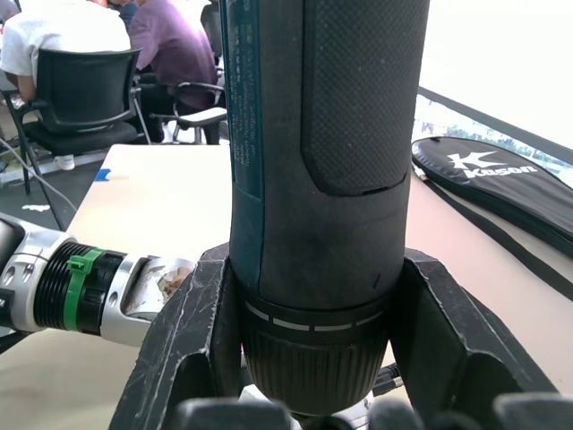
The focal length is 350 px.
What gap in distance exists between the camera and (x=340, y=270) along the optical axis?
6.6 cm

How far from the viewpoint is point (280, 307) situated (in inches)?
2.77

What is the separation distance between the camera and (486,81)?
3.070 feet

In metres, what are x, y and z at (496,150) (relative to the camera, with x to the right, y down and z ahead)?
(0.416, -0.126, 0.696)

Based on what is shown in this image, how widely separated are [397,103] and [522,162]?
0.720 meters

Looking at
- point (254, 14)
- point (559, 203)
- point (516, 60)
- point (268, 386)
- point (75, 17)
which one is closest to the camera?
point (254, 14)

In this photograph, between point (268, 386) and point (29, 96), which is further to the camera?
point (29, 96)

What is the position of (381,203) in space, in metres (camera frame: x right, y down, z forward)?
(0.017, -0.002, 0.065)

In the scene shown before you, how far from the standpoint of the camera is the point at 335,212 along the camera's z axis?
0.204 ft

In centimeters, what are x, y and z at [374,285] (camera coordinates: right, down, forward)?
(1.7, 1.4, 7.1)

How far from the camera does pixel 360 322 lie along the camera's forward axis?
7.2cm

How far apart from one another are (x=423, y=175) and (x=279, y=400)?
602 mm

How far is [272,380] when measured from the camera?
82 millimetres

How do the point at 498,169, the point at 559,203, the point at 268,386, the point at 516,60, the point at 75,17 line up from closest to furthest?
the point at 268,386
the point at 559,203
the point at 498,169
the point at 516,60
the point at 75,17

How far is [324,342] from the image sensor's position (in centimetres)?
7.2

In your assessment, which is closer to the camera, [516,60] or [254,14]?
[254,14]

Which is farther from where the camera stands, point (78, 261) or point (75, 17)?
point (75, 17)

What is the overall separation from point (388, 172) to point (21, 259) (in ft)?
0.760

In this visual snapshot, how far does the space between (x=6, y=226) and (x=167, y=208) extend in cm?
25.7

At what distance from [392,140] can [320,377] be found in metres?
0.052

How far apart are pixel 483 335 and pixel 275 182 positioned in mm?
44

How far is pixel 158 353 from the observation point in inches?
2.29

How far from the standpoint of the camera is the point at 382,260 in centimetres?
7.0
